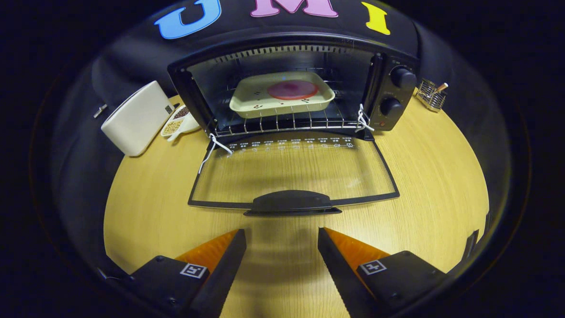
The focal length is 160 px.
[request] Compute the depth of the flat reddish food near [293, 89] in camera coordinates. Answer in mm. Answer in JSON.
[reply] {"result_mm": 232}
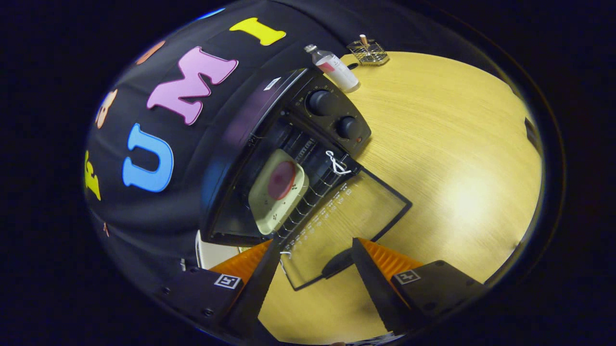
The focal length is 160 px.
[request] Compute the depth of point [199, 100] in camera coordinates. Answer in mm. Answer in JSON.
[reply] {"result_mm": 445}
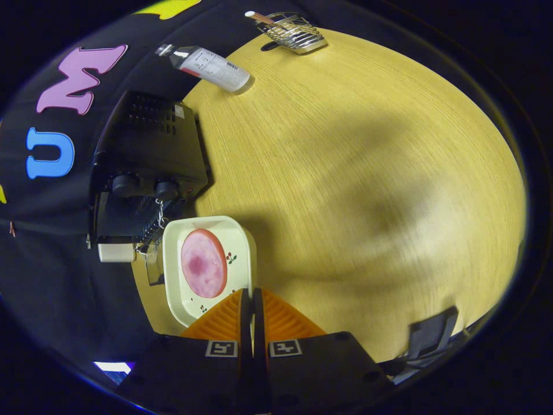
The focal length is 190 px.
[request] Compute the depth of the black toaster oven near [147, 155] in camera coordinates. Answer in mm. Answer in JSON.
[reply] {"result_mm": 193}
